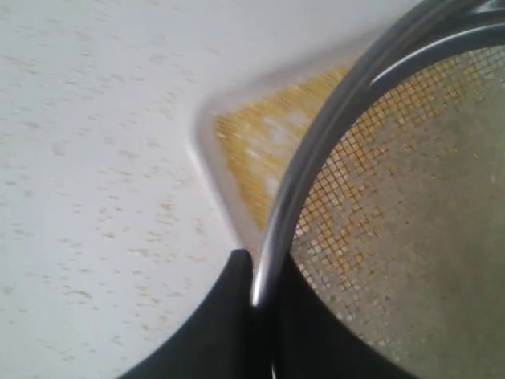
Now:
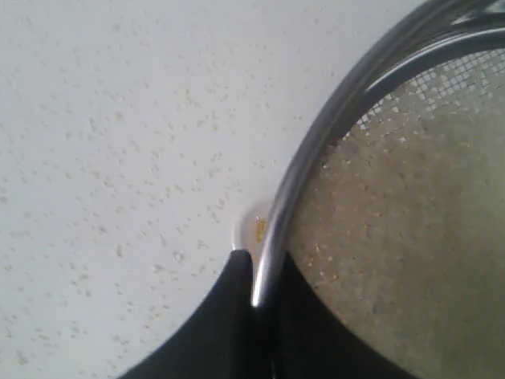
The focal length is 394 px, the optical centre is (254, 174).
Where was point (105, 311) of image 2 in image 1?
[52, 219]
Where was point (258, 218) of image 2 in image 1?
[219, 117]
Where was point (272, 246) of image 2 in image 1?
moved
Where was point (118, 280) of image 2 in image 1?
[63, 186]
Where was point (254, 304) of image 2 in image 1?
moved
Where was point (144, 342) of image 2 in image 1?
[97, 249]
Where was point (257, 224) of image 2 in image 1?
[218, 124]
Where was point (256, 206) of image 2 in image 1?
[217, 104]
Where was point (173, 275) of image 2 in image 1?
[125, 180]
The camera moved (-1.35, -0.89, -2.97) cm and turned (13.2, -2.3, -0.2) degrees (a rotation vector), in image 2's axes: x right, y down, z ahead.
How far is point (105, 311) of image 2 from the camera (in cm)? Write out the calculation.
In image 1: (52, 219)
Lens distortion: small
Corrected for the turn = (52, 219) rotated by (-13.2, 2.3, 0.2) degrees = (61, 313)
Parallax in x = 61 - 105 = -44 px
Pixels from centre = 61 - 254 = -193 px
Depth = (focal length * move right - pixels from centre * move ahead) / parallax = (394 * (-1.35) - (-193) * (-2.97)) / (-44) = (-531.9 - 573.21) / (-44) = -1105.11 / (-44) = 25.1 cm
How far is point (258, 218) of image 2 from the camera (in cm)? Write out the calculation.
In image 1: (219, 117)
Lens distortion: small
Corrected for the turn = (219, 117) rotated by (-13.2, 2.3, 0.2) degrees = (235, 208)
Parallax in x = 235 - 258 = -23 px
Pixels from centre = 235 - 254 = -19 px
Depth = (focal length * move right - pixels from centre * move ahead) / parallax = (394 * (-1.35) - (-19) * (-2.97)) / (-23) = (-531.9 - 56.43) / (-23) = -588.33 / (-23) = 25.6 cm
